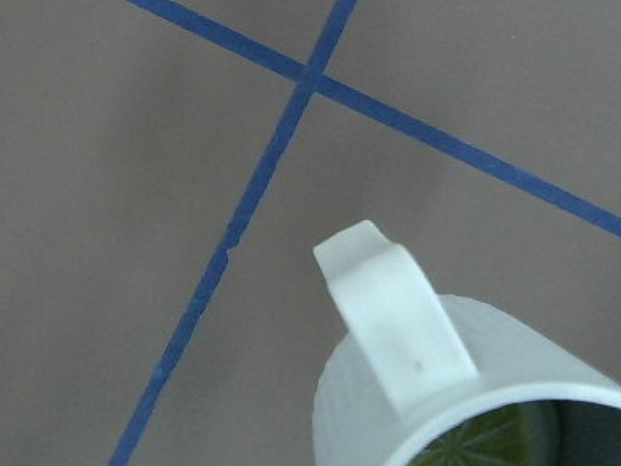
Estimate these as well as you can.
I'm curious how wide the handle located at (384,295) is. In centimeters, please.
1.8 centimeters

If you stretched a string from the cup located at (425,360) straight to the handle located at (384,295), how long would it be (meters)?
0.015 meters

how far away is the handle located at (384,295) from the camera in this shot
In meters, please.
0.147 meters

